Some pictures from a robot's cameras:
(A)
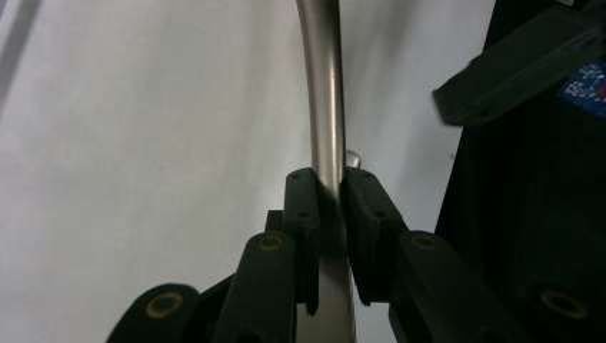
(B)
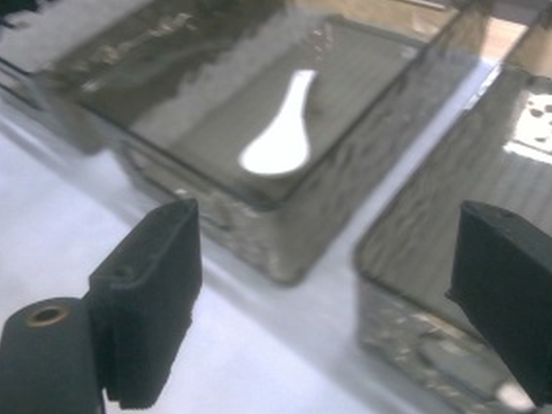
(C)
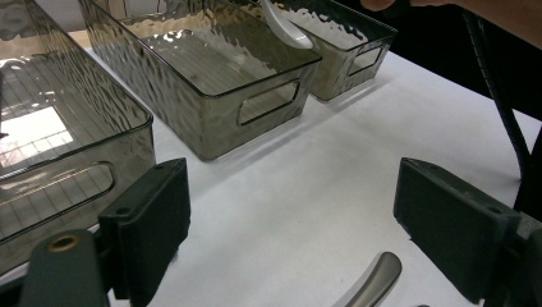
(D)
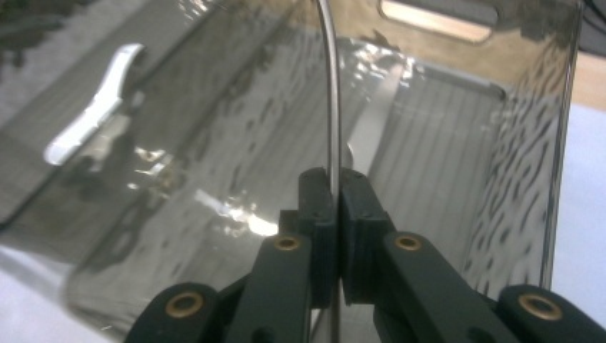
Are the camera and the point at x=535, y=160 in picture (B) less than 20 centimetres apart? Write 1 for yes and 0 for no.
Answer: 0
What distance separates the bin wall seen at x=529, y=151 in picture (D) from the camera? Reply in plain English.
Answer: I'd say 16.1 centimetres.
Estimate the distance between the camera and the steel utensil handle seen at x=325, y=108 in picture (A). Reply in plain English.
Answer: Its depth is about 8.7 centimetres.
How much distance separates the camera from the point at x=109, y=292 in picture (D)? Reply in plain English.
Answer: Depth: 18.1 centimetres.
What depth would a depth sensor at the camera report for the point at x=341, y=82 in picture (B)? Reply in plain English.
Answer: Estimated at 33.9 centimetres.
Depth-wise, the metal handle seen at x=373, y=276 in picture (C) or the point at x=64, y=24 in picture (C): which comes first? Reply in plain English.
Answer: the metal handle seen at x=373, y=276 in picture (C)
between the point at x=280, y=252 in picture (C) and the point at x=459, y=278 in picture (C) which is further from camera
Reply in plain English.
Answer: Farther: the point at x=280, y=252 in picture (C)
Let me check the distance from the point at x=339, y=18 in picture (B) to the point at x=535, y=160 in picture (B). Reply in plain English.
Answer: They're about 22.6 centimetres apart.
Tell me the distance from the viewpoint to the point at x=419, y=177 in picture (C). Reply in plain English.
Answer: 8.4 centimetres from the camera.
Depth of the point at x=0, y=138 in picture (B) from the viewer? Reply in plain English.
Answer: 35.6 centimetres or so.
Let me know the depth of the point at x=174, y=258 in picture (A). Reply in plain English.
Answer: Approximately 14.8 centimetres.
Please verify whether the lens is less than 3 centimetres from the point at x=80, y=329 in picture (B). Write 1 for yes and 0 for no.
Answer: 0
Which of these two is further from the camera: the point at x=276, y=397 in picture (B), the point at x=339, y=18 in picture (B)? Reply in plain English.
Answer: The more distant is the point at x=339, y=18 in picture (B).
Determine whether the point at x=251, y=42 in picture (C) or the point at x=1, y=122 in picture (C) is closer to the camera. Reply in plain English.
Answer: Closer: the point at x=1, y=122 in picture (C)
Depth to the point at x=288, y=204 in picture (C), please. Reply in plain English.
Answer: 25.0 centimetres from the camera.
